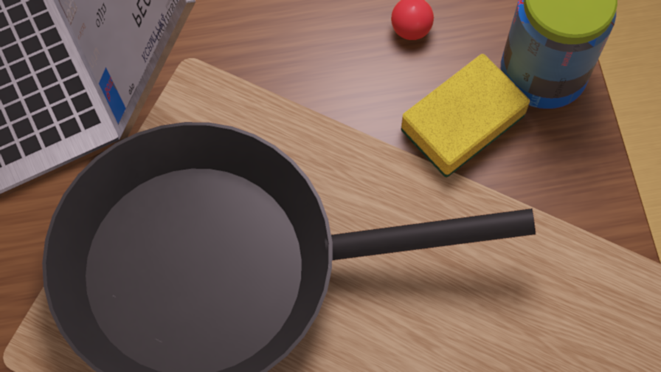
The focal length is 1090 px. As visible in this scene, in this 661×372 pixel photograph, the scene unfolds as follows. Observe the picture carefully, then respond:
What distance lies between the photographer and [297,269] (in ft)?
3.076

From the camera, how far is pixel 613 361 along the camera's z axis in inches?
35.85

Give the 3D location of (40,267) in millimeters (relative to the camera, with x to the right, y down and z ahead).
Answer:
(-252, 71, 945)

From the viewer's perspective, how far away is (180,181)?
96.9 cm

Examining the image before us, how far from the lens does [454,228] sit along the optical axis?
2.912 feet

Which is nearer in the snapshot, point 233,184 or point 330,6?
point 233,184

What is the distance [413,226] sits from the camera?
896 mm

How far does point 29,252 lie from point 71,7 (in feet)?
0.751

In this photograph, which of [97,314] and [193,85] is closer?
[97,314]

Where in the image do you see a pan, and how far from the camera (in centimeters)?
(208, 252), 94.4 centimeters

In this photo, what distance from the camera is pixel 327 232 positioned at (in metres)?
0.907

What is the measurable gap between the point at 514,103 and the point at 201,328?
0.337m

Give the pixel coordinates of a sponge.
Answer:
[464,115]

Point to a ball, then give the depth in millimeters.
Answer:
(412, 18), 993 millimeters

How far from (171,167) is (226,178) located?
4.9 centimetres

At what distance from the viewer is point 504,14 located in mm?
1036

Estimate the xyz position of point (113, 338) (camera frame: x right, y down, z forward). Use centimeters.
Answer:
(-18.2, 12.8, 91.6)

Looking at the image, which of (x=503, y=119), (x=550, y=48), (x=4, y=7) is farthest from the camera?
(x=4, y=7)

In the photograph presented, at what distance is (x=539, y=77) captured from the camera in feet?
3.094

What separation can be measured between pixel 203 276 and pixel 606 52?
984 millimetres
